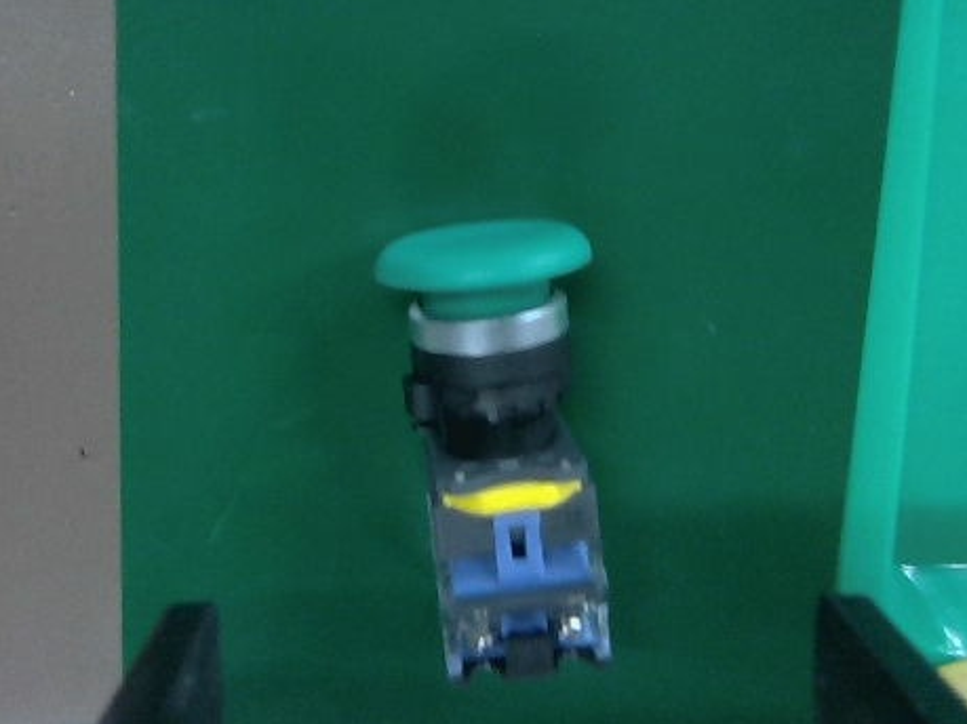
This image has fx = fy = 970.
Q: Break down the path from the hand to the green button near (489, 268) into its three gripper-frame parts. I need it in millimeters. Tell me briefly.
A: 4 millimetres left, 58 millimetres up and 16 millimetres forward from the fingertips.
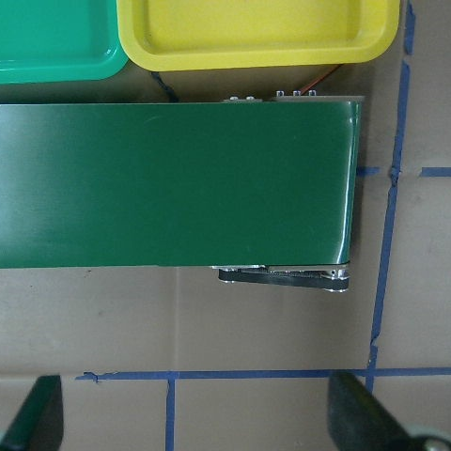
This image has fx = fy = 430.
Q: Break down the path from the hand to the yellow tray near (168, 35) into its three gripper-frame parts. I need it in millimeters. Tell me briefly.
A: 5 millimetres left, 220 millimetres up and 288 millimetres forward from the fingertips.
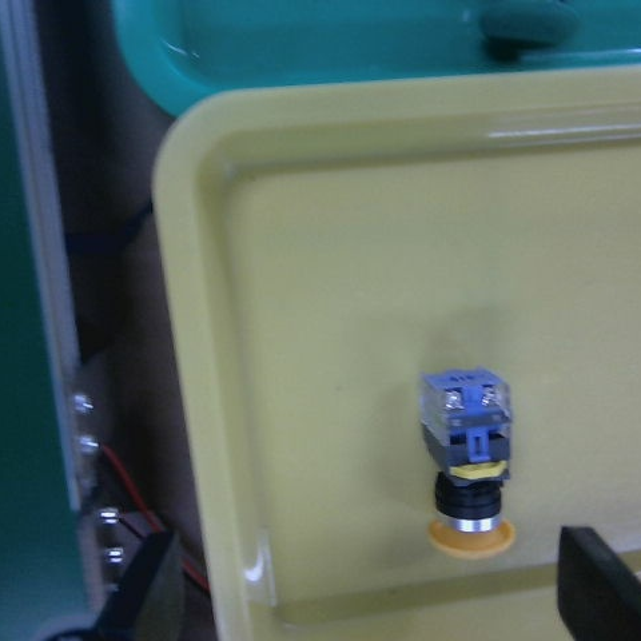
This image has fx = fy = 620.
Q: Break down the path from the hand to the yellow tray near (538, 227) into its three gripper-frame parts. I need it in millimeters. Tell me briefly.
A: 84 millimetres right, 89 millimetres up and 123 millimetres forward from the fingertips.
